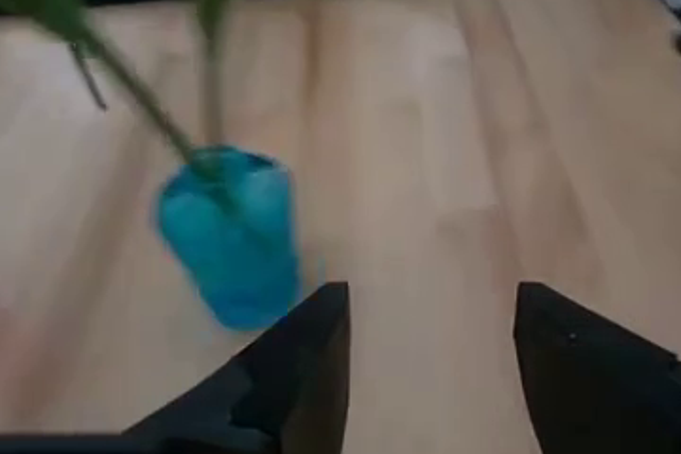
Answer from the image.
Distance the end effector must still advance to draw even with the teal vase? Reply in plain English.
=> The approach depth from the fingertips to the teal vase is about 179 millimeters.
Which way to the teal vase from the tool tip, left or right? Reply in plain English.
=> To grasp the teal vase, the jaws have to slide left.
